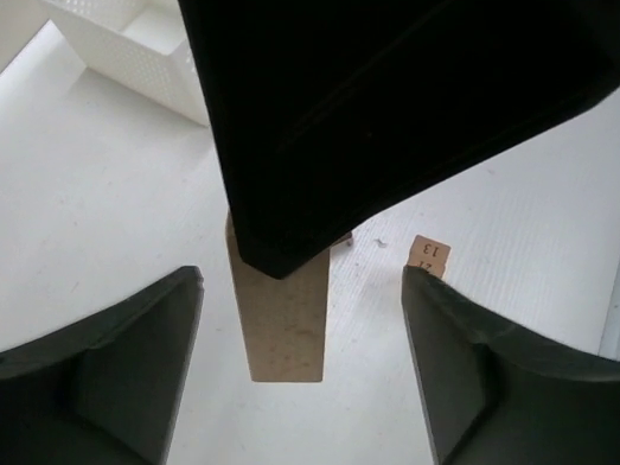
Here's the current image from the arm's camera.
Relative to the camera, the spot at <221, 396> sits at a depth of 365 millimetres.
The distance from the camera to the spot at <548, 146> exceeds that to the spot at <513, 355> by 338 millimetres.
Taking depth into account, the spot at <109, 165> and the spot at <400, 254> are 309 millimetres apart.
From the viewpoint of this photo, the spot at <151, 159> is 475 millimetres away.
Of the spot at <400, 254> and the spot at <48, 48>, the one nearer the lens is the spot at <400, 254>.
